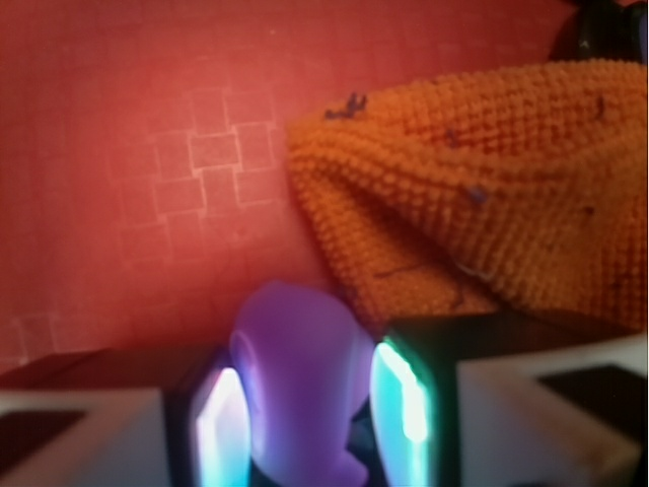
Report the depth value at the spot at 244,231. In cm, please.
6.6 cm
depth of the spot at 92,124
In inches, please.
2.4 in
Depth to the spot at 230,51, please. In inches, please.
2.6 in
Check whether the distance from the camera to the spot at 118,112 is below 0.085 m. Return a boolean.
True
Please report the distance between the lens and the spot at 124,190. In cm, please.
6.3 cm
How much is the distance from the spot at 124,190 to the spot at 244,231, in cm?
2.4 cm
